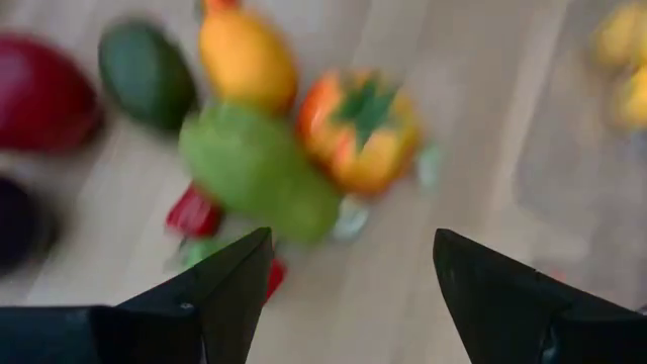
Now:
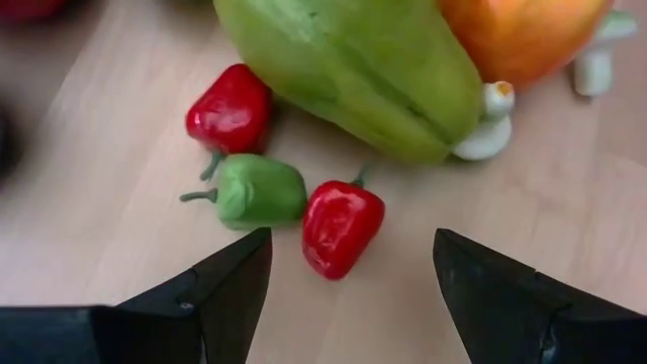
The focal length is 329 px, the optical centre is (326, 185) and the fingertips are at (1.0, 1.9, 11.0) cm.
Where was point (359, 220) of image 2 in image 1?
[272, 275]
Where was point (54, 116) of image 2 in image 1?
[80, 204]
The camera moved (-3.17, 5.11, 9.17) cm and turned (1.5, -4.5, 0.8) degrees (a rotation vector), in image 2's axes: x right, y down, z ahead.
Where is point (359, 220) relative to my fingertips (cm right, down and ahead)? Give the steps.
Match in image 1: (272, 275)
Lens distortion: small
Without the rotation = (272, 275) rotated by (-1.5, 4.5, -0.8) degrees = (299, 284)
Disparity in y = 284 − 220 = 64 px
Pixels from centre = 284 − 185 = 99 px
Depth = (focal length × move down − pixels from centre × move ahead) ÷ disparity = (329 × 5.11 − 99 × 9.17) ÷ 64 = (1681.19 − 907.83) ÷ 64 = 773.36 ÷ 64 = 12.1 cm
Right of the camera = (x − centre x) × depth ÷ focal length = (359 − 326) × 12.1 ÷ 329 = 1.2 cm
Down from the camera = (y − centre y) × depth ÷ focal length = (220 − 185) × 12.1 ÷ 329 = 1.3 cm
From the fingertips = (right, down, depth) − fingertips = (1.2, 1.3, 12.1) − (1.0, 1.9, 11.0) = (0.2, -0.6, 1.1) cm
Between the fingers? maybe
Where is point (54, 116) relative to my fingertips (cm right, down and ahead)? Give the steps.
Match in image 1: (80, 204)
Lens distortion: small
Without the rotation = (80, 204) rotated by (-1.5, 4.5, -0.8) degrees = (118, 215)
Disparity in y = 215 − 116 = 99 px
Pixels from centre = 215 − 185 = 30 px
Depth = (focal length × move down − pixels from centre × move ahead) ÷ disparity = (329 × 5.11 − 30 × 9.17) ÷ 99 = (1681.19 − 275.1) ÷ 99 = 1406.09 ÷ 99 = 14.2 cm
Right of the camera ≈ -12.0 cm
Down from the camera ≈ -3.0 cm
From the fingertips = (right, down, depth) − fingertips = (-12.0, -3.0, 14.2) − (1.0, 1.9, 11.0) = (-13.0, -4.9, 3.2) cm
Between the fingers? no
